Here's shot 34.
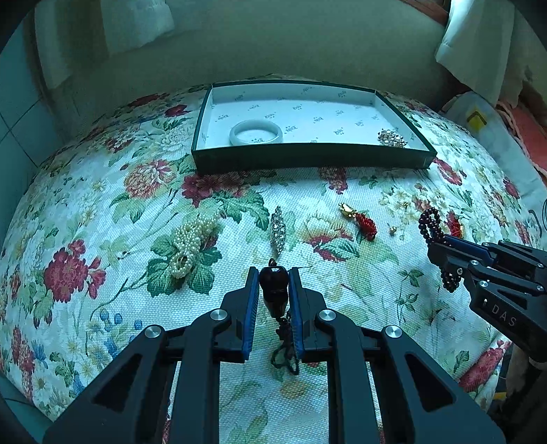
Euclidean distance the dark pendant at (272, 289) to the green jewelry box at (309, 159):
166 millimeters
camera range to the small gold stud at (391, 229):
197 millimeters
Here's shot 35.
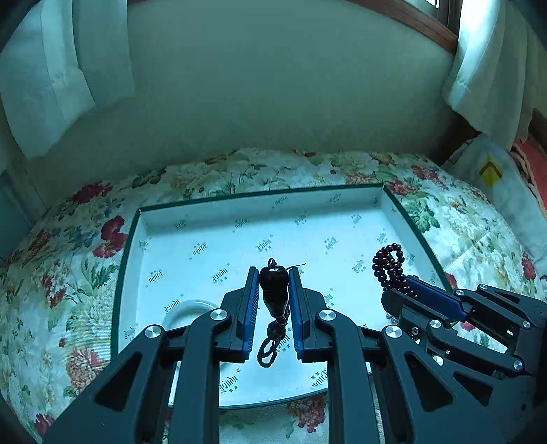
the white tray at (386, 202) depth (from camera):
274 millimeters
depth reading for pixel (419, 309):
99 millimeters
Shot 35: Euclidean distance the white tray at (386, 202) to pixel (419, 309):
204 millimeters
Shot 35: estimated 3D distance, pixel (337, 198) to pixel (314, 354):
235 millimeters
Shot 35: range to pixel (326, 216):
272 millimeters
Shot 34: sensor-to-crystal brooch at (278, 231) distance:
182 millimeters
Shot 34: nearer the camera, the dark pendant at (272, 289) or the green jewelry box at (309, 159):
The dark pendant
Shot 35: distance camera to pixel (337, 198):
276 millimeters
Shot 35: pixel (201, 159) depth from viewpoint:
384 millimeters
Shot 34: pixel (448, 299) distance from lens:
154 millimeters
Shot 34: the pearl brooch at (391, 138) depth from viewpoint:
274 millimeters
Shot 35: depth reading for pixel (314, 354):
66 millimeters
